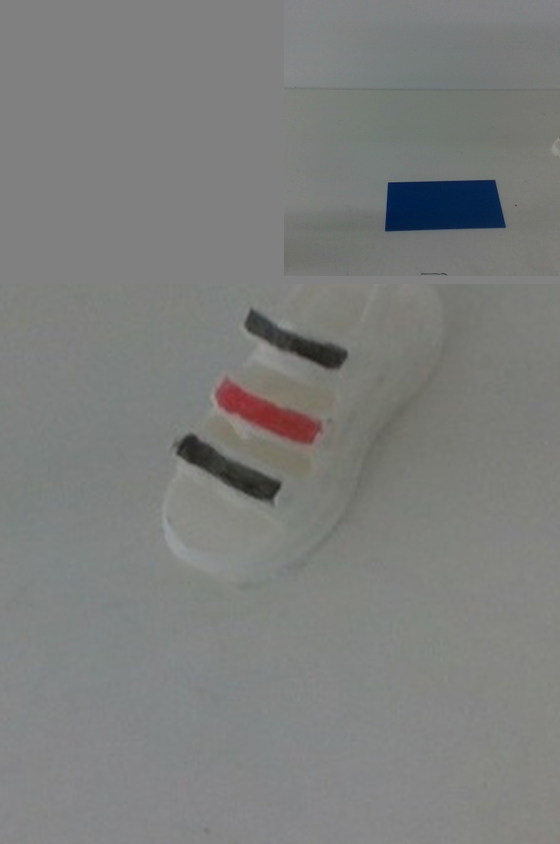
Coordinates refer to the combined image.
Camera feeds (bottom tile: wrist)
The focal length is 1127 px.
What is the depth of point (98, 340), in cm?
44.3
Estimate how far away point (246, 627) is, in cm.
35.8
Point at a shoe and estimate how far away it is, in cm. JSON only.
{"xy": [303, 402], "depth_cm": 34.8}
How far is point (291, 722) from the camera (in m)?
0.337
